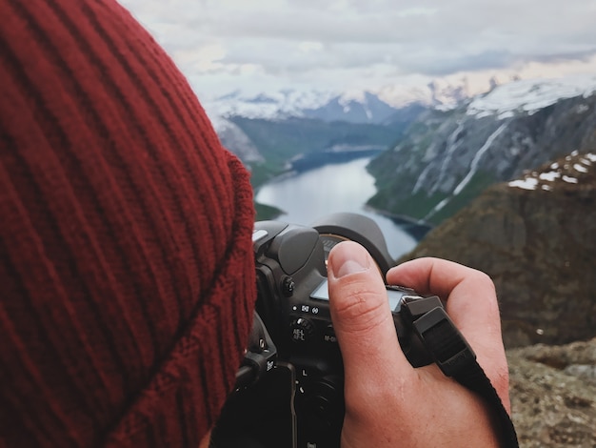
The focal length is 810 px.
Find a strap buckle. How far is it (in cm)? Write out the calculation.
Position in the image: (439, 335)
Edges: (410, 297), (464, 369)
Size in pixels = √((464 − 410)² + (369 − 297)²) = 90 px
Actual size ≈ 4.0 cm
Depth = focal length × actual size / size in pixels = 810 × 4.0 / 90 = 36.0 cm
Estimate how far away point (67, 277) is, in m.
0.261
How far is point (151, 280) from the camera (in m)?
0.275
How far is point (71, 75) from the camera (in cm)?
26.2
